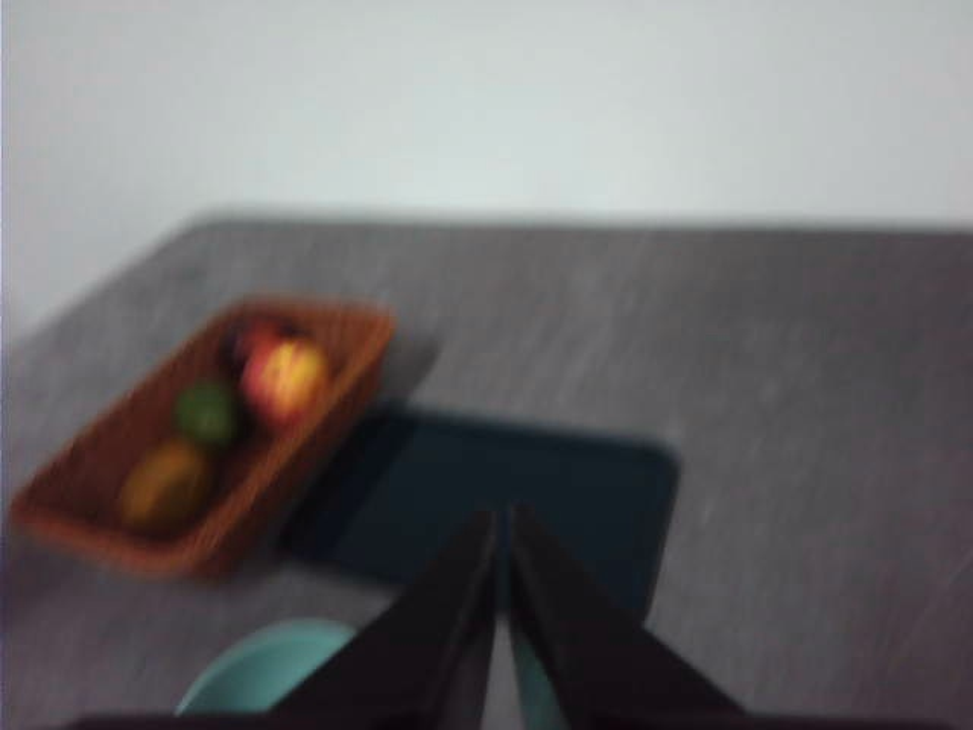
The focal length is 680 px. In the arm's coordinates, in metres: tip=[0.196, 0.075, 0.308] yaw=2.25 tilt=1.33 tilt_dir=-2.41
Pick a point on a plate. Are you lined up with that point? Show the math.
Plate: at (487, 481)
Where the gripper would land if lowered straight down: below the picture
Gap right in the picture ≈ -0.068 m
Gap up in the picture ≈ 0.287 m
Picture right, in the arm's axes = (cos(yaw), sin(yaw)) = (cos(2.25), sin(2.25)) = (-0.628, 0.778)
Picture up, in the arm's axes = (-sin(yaw), cos(yaw)) = (-0.778, -0.628)
Move = gap right * picture right + gap up * picture up = -0.068 * (-0.628, 0.778) + 0.287 * (-0.778, -0.628) = (-0.181, -0.233) m
New position = tip + move = (0.196, 0.075) + (-0.181, -0.233) = (0.015, -0.158) m
Distance to move = sqrt((-0.181)^2 + (-0.233)^2) = 0.295 m
Lined up (within 0.02 m)? 0.295 >= 0.02, so no
